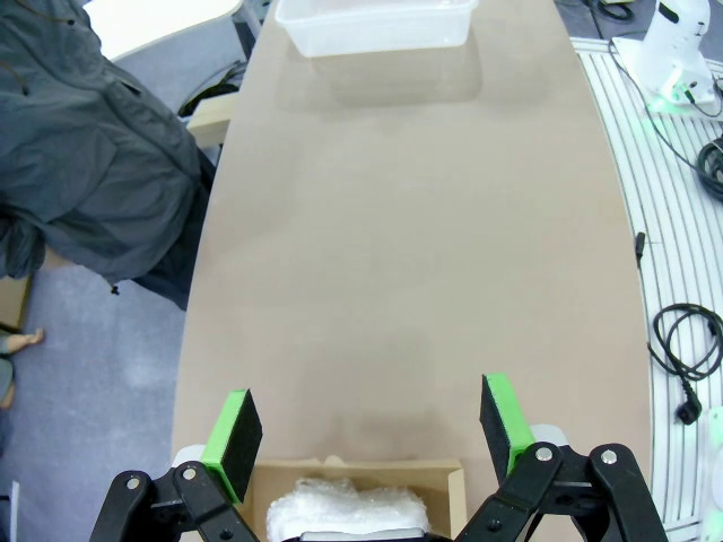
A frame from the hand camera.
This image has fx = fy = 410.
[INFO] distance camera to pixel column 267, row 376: 484mm
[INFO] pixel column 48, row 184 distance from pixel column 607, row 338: 778mm
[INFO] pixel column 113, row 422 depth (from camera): 1497mm
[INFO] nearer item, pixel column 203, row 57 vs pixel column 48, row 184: pixel column 48, row 184
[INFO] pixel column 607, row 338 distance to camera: 427mm
